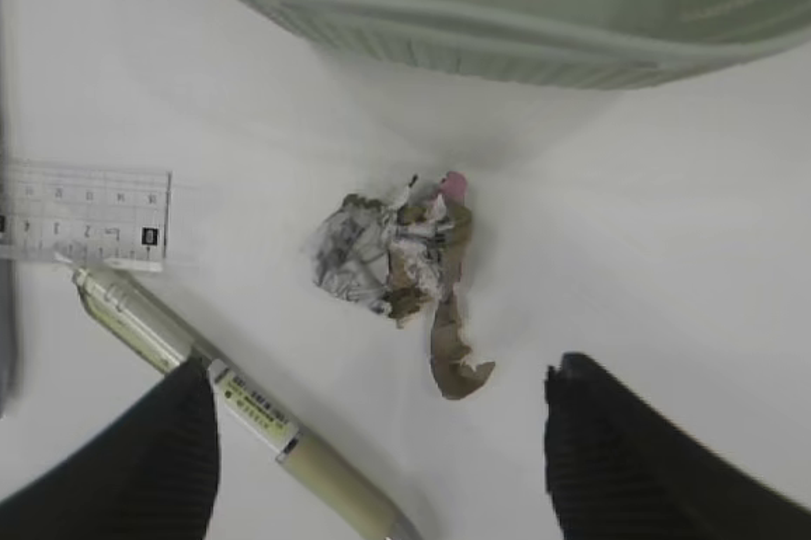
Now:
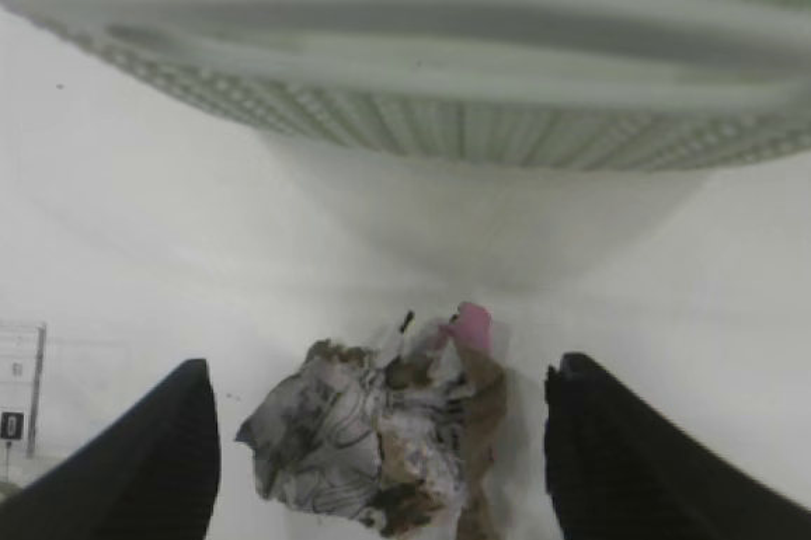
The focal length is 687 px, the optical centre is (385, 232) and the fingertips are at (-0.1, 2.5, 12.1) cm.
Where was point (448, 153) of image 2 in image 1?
[447, 69]
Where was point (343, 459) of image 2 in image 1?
[365, 269]
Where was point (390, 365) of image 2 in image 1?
[400, 208]
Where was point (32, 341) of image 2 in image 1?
[163, 181]
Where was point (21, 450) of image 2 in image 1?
[158, 253]
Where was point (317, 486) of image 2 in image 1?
[350, 283]
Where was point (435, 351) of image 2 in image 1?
[430, 201]
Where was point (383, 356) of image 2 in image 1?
[395, 204]
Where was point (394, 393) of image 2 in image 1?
[402, 227]
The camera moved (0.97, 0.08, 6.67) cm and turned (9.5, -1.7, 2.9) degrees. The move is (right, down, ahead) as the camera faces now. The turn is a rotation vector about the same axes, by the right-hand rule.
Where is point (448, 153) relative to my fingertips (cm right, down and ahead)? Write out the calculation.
Same point in image 1: (447, 69)
Lens distortion: small
Without the rotation = (447, 69) rotated by (-9.5, 1.7, -2.9) degrees = (461, 182)
Parallax in y = 182 − 153 = 29 px
Pixels from centre = 182 − 232 = -50 px
Depth = (focal length × move down − pixels from centre × move ahead) / parallax = (687 × 0.08 − (-50) × 6.67) / 29 = (54.96 − (-333.5)) / 29 = 388.46 / 29 = 13.4 cm
Right of the camera = (x − centre x) × depth / focal length = (448 − 385) × 13.4 / 687 = 1.2 cm
Down from the camera = (y − centre y) × depth / focal length = (153 − 232) × 13.4 / 687 = -1.5 cm
Offset = (right, down, depth) − fingertips = (1.2, -1.5, 13.4) − (-0.1, 2.5, 12.1) = (1.3, -4.0, 1.3) cm
Between the fingers? no
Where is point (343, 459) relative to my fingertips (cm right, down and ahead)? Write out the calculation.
Same point in image 1: (365, 269)
Lens distortion: small
Without the rotation = (365, 269) rotated by (-9.5, 1.7, -2.9) degrees = (390, 386)
Parallax in y = 386 − 459 = -73 px
Pixels from centre = 386 − 232 = 154 px
Depth = (focal length × move down − pixels from centre × move ahead) / parallax = (687 × 0.08 − 154 × 6.67) / (-73) = (54.96 − 1027.18) / (-73) = -972.22 / (-73) = 13.3 cm
Right of the camera = (x − centre x) × depth / focal length = (343 − 385) × 13.3 / 687 = -0.8 cm
Down from the camera = (y − centre y) × depth / focal length = (459 − 232) × 13.3 / 687 = 4.4 cm
Offset = (right, down, depth) − fingertips = (-0.8, 4.4, 13.3) − (-0.1, 2.5, 12.1) = (-0.7, 1.9, 1.2) cm
Between the fingers? no
